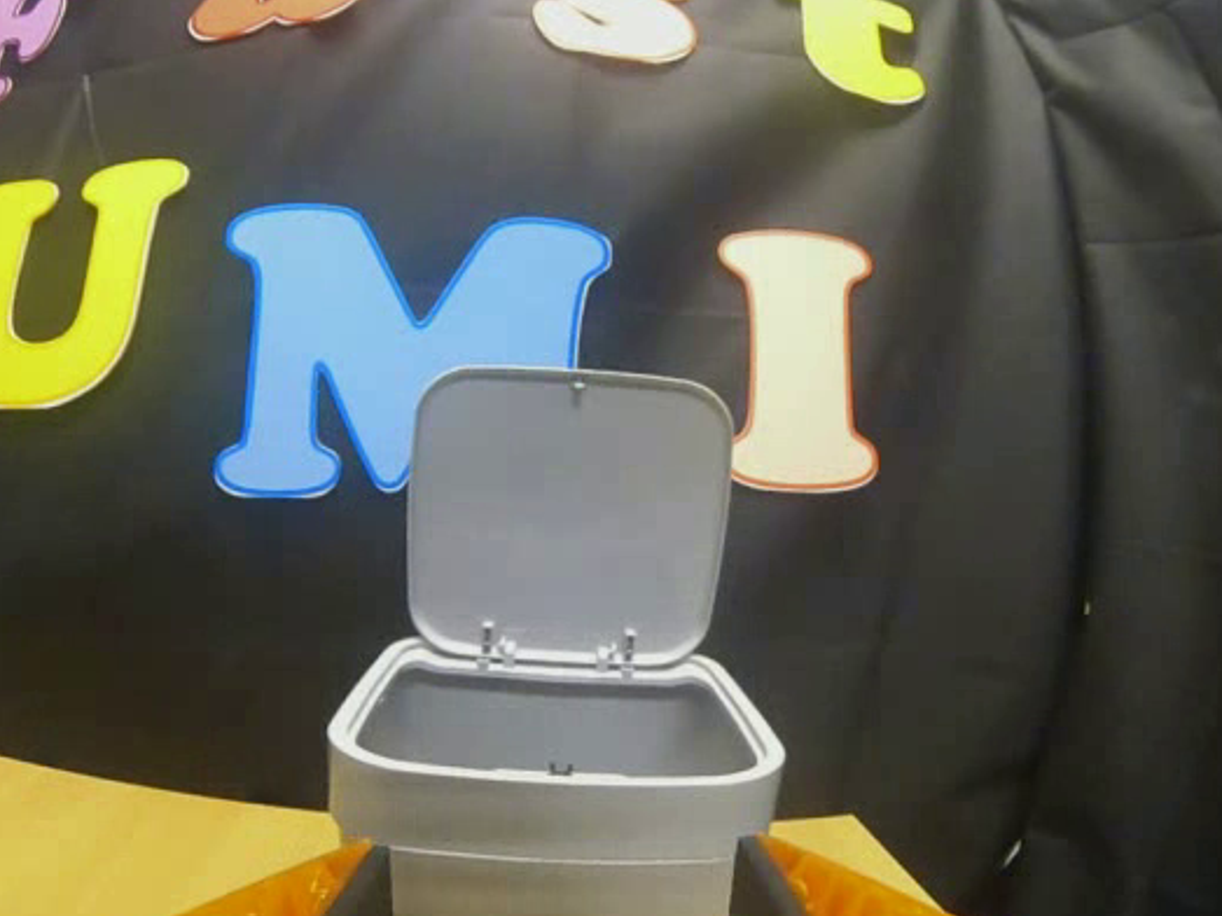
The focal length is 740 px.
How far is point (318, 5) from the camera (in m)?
0.579
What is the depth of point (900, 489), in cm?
71.6
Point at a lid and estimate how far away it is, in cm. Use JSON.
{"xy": [566, 489], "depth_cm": 44.2}
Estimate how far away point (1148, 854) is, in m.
0.560
